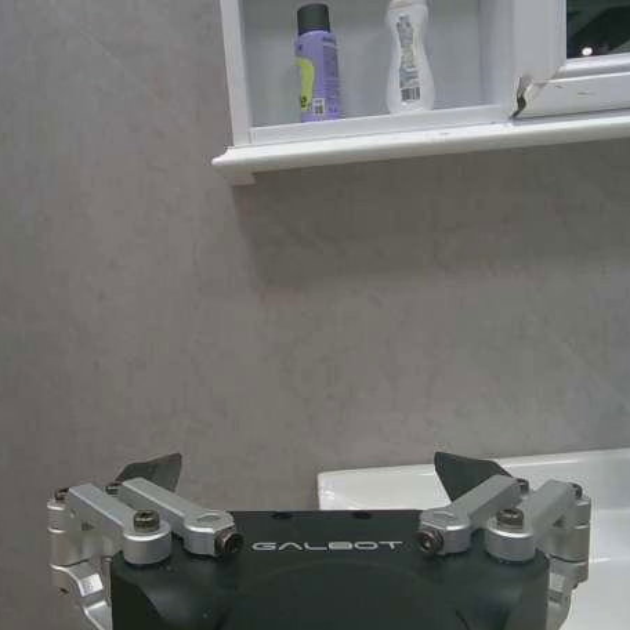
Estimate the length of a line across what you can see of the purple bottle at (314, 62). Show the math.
Physical size ≈ 4.0 cm
Endpoints: (298, 64), (337, 61)
Apparent size = √((337 - 298)² + (64 - 61)²) = 39 px
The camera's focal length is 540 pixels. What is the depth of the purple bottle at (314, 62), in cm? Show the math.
Distance from the camera = focal length · physical size / apparent size = 540 · 4.0 / 39 = 55.4 cm
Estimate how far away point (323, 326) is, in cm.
66.9
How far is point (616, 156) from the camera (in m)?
0.624
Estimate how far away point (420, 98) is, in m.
0.550
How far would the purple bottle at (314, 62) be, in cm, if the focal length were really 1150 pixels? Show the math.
Distance from the camera = focal length · physical size / apparent size = 1150 · 4.0 / 39 = 117.9 cm
